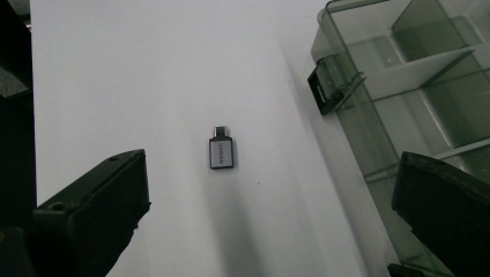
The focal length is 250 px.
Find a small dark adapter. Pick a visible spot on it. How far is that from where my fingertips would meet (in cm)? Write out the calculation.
Where the fingertips would meet: at (264, 153), depth ~ 11.2 cm
Small dark adapter: at (222, 141), depth ~ 15.5 cm
Forward = object depth - fingertip depth = 15.5 - 11.2 = 4.3 cm
Right of the fingertips ~ -2.2 cm
Down from the fingertips ~ -0.5 cm
Distance = sqrt(forward**2 + right**2 + down**2) = sqrt(4.3**2 + (-2.2)**2 + (-0.5)**2) = 4.9 cm
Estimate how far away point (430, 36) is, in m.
0.151
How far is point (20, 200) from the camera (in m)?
0.171
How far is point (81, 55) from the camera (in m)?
0.184
